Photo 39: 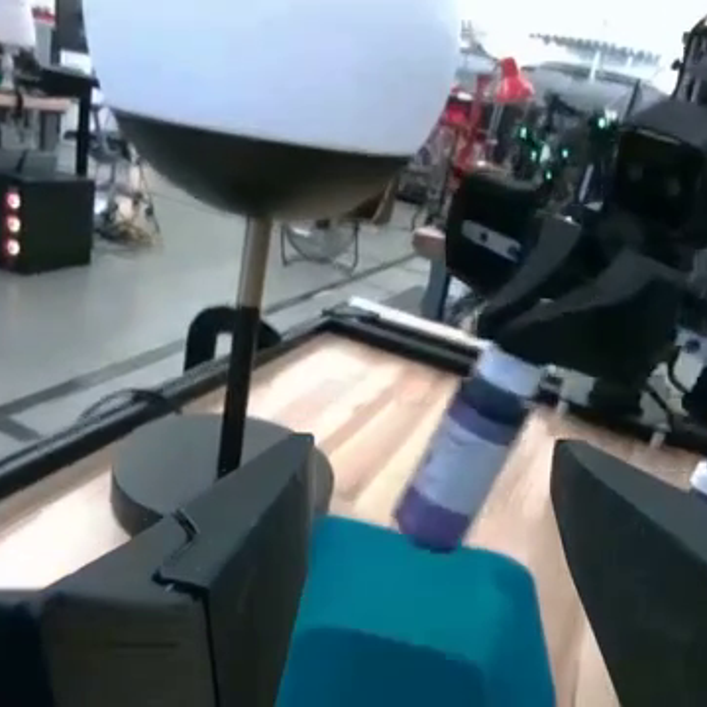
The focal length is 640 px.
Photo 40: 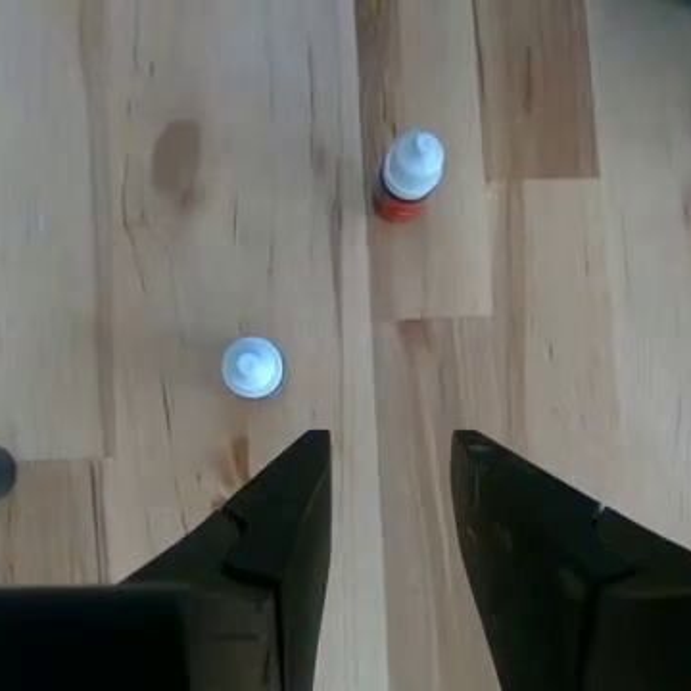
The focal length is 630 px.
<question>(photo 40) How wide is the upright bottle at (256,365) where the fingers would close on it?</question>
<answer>1.8 centimetres.</answer>
